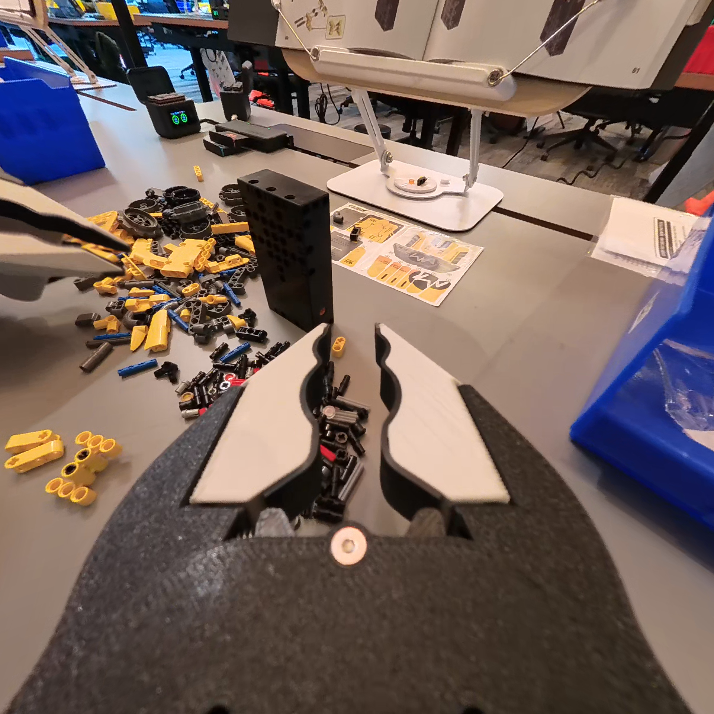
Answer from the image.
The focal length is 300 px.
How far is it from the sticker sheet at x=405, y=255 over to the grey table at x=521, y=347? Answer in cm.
15.6 centimeters
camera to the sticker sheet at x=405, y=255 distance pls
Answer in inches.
12.9 inches
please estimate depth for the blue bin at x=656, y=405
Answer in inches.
8.0 inches
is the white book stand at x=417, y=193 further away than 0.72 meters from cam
no
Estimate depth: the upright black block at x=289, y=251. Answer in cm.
19.5 centimeters
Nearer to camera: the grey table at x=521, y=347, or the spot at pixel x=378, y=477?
the spot at pixel x=378, y=477
